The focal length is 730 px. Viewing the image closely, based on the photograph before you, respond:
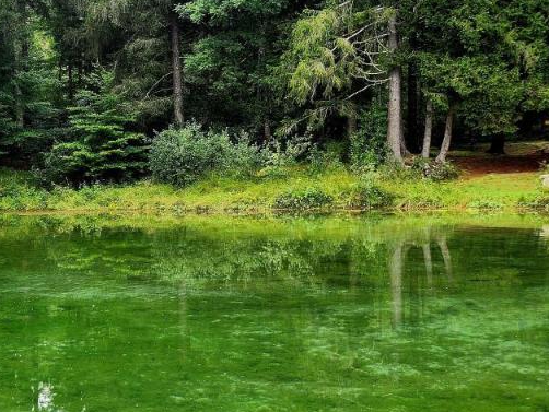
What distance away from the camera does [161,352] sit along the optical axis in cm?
720

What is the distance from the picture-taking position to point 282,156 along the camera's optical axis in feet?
77.7

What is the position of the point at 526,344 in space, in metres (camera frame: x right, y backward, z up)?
(2.41, -7.87, -1.38)

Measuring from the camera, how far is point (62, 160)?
951 inches

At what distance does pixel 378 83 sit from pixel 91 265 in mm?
14078

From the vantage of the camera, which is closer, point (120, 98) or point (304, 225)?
point (304, 225)

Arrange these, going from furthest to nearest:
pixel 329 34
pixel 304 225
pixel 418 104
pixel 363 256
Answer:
pixel 418 104
pixel 329 34
pixel 304 225
pixel 363 256

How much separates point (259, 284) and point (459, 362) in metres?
4.03

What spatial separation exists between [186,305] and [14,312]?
2200 millimetres

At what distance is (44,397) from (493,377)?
151 inches

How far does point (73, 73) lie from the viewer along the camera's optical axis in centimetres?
3106

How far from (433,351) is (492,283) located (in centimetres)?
379

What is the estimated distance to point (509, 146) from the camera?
28561 mm

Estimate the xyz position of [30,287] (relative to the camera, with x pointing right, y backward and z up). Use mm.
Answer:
(-3603, -10344, -1213)

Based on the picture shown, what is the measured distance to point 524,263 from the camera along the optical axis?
12692 millimetres

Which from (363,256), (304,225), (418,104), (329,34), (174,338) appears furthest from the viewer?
(418,104)

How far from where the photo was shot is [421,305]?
9.54 metres

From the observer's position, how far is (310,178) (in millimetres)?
23138

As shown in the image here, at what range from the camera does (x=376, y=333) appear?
8.15m

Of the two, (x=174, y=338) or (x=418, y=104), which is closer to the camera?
(x=174, y=338)

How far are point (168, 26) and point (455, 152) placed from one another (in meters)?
11.2

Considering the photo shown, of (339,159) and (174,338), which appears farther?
(339,159)

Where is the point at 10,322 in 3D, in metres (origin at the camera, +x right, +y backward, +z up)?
(-3.14, -8.28, -1.40)
